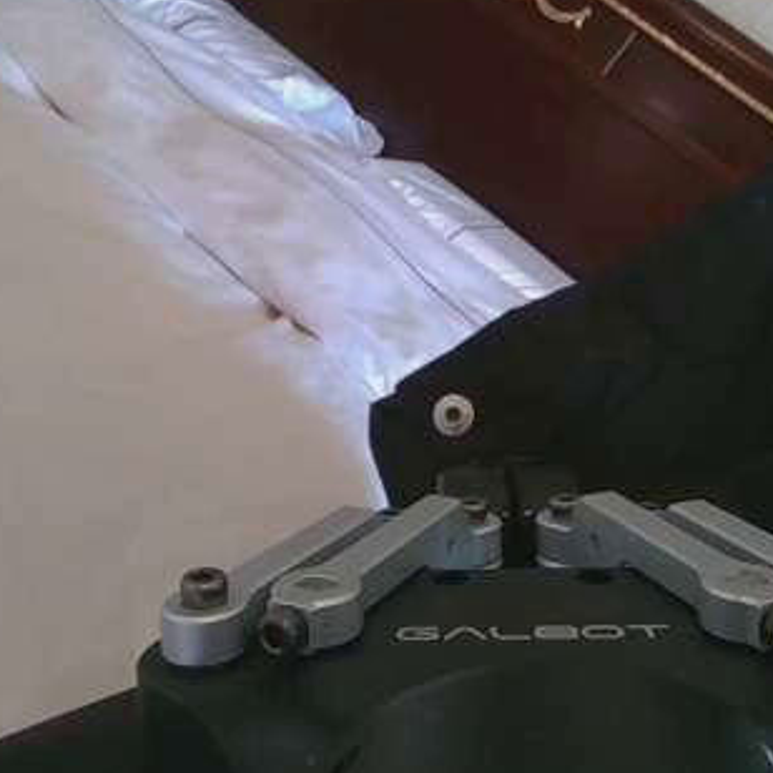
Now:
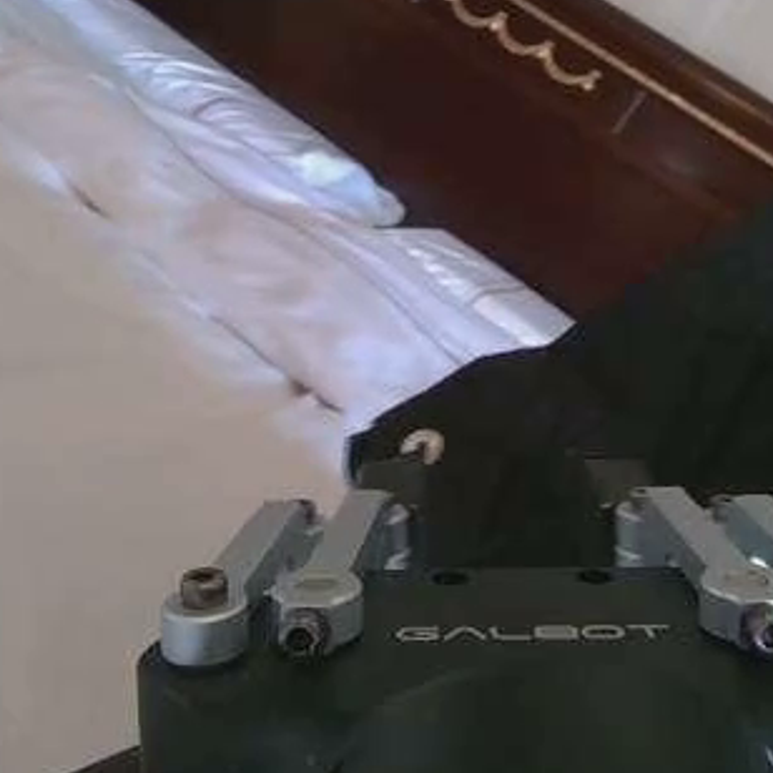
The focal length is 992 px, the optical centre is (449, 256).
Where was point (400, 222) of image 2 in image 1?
[380, 153]
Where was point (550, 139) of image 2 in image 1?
[537, 76]
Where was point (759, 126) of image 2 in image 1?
[750, 73]
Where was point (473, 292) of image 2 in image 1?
[453, 226]
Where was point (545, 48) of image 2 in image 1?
out of view
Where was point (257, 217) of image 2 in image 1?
[234, 134]
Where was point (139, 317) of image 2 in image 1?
[107, 228]
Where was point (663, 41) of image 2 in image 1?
out of view
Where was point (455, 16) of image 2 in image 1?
out of view
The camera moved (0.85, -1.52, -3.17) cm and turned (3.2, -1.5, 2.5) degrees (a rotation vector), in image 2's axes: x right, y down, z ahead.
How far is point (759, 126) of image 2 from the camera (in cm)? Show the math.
In image 1: (750, 73)
Lens distortion: small
With the camera's turn undone = (750, 73) rotated by (-3.2, 1.5, -2.5) degrees = (769, 115)
Shift in y = 115 − 126 = -11 px
Pixels from centre = 115 − 256 = -141 px
Depth = (focal length × move down − pixels from centre × move ahead) ÷ shift = (992 × (-1.52) − (-141) × (-3.17)) ÷ (-11) = (-1507.84 − 446.97) ÷ (-11) = -1954.81 ÷ (-11) = 177.7 cm
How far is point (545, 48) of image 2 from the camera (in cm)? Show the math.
In image 1: out of view, so can't triangulate
Depth by eye ≈ 188.5 cm
